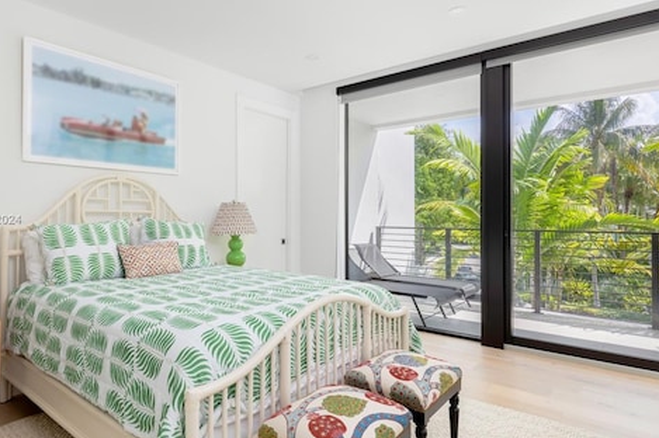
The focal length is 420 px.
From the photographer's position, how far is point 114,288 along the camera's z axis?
7.37ft

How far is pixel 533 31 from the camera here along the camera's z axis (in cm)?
342

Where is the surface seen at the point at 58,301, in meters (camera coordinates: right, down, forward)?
(-1.41, 0.43, 2.06)

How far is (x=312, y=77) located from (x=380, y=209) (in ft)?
5.34

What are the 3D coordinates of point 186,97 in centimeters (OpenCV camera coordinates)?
(-129, -109, 368)

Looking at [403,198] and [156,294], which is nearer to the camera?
[156,294]

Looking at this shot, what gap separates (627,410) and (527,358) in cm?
88

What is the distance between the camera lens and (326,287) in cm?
242

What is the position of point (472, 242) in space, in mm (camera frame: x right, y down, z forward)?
(1342, 220, 4148)

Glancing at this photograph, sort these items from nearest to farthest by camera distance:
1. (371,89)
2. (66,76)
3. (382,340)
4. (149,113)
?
(382,340)
(66,76)
(149,113)
(371,89)

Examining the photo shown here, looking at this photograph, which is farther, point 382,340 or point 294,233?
point 294,233

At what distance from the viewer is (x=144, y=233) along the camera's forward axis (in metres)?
3.06

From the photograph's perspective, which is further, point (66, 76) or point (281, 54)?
point (281, 54)

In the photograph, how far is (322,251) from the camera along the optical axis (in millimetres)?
4777

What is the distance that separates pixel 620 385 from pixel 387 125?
3.06m

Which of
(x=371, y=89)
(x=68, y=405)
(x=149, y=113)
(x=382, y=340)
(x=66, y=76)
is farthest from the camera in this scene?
(x=371, y=89)

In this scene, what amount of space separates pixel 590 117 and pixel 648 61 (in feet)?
1.62

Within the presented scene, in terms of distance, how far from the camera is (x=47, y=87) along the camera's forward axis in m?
2.71

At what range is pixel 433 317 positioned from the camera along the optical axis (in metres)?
4.47

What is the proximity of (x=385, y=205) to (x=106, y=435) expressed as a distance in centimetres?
370

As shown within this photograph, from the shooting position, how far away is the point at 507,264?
146 inches

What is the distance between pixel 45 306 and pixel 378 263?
3.29 m

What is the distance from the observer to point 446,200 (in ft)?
14.4
